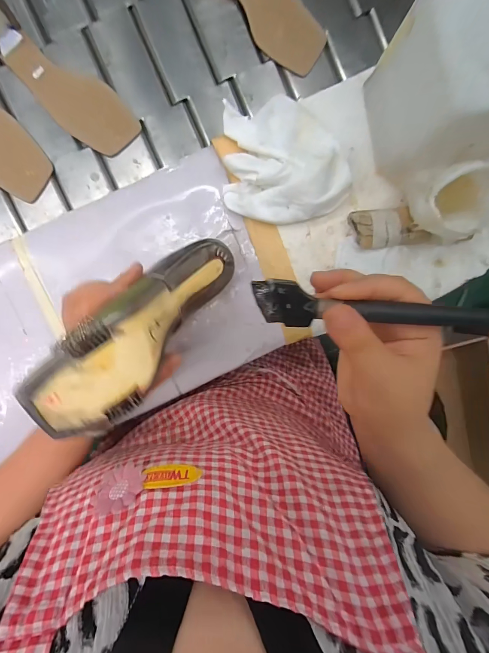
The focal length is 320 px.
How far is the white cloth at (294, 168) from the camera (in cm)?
33.7
